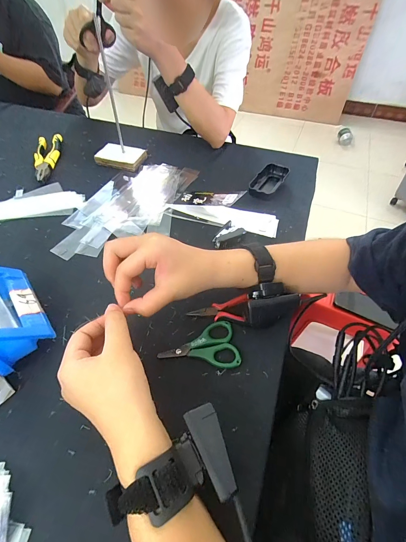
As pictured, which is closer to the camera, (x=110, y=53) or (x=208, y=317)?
(x=208, y=317)

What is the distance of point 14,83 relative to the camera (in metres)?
1.04

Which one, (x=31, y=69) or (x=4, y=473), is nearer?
(x=4, y=473)

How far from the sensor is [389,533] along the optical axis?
22.9 cm

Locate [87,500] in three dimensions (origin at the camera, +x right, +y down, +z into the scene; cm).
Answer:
(-10.4, 20.6, 23.5)

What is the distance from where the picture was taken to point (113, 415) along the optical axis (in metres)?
0.21

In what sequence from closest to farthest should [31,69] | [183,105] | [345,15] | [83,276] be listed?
[83,276] → [183,105] → [31,69] → [345,15]

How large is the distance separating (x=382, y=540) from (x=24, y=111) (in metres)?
1.11

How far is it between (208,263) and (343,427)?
0.842 ft

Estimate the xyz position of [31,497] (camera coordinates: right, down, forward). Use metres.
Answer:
(-0.154, 0.203, 0.234)

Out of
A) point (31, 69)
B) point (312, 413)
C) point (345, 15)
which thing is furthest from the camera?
point (345, 15)

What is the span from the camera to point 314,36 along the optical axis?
84.28 inches

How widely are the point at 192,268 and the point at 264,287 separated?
0.10 meters

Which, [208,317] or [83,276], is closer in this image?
[208,317]

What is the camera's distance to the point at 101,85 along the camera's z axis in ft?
2.09

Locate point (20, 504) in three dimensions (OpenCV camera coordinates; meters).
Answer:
(-0.161, 0.205, 0.230)

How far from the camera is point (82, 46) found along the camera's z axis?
20.22 inches

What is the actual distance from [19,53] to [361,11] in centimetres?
220.6

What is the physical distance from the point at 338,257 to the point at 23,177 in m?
0.62

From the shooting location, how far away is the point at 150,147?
659mm

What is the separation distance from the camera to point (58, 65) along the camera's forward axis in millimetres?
1049

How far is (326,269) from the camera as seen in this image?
375 mm

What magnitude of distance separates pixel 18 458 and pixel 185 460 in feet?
0.56
